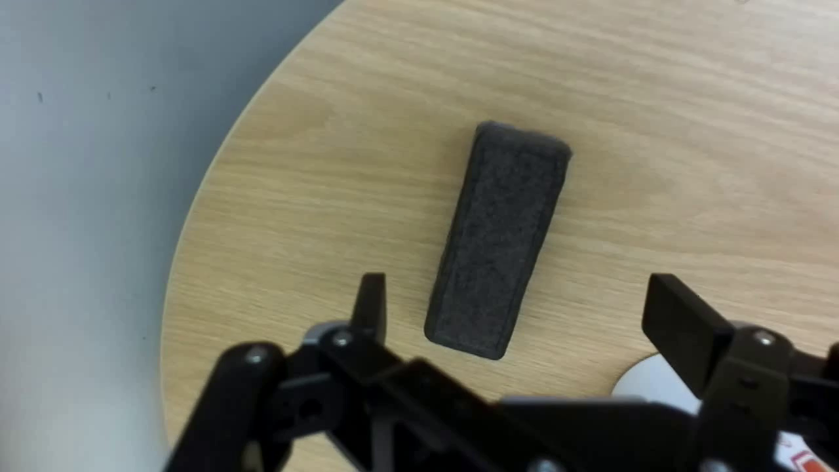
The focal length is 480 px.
Input: I'd like to know the width of the charcoal eraser at pixel x=500, y=242. I need it in centimetres.
Output: Close to 5.0 cm.
Input: Can you tell how far the charcoal eraser at pixel x=500, y=242 is from the camera? I need it in centimetres.
Output: Roughly 26.4 cm.
Input: For the log: distance between the charcoal eraser at pixel x=500, y=242 and the wood-grained desk at pixel x=295, y=209? I need it in centimetres.
Output: 13.3 cm
